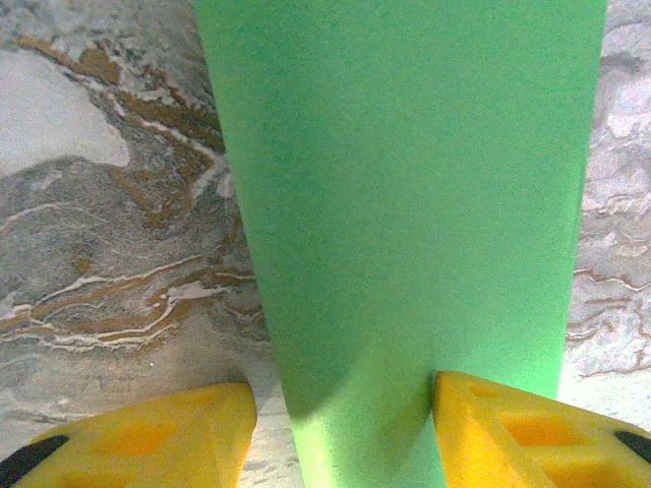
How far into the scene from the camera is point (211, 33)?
63 millimetres

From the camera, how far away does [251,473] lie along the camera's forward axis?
0.10m

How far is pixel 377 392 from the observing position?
9.8 centimetres

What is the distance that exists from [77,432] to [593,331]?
0.14 metres

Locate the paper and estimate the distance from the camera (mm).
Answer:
(407, 203), 85 mm

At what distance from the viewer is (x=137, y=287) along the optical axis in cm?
7.3

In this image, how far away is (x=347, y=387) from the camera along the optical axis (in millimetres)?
95

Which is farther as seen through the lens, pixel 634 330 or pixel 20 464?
pixel 634 330

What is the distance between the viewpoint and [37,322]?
6.9 cm

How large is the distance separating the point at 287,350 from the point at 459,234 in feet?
0.16

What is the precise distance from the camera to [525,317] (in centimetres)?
11.3

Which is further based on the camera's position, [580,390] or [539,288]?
[580,390]

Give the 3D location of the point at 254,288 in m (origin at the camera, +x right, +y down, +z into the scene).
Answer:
(-0.015, 0.009, 0.082)

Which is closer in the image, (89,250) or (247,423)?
(89,250)

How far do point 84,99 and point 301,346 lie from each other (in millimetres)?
62

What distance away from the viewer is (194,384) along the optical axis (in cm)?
8.5

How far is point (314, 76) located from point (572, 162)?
71 mm

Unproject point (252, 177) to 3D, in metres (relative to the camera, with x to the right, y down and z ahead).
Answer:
(-0.014, -0.012, 0.073)
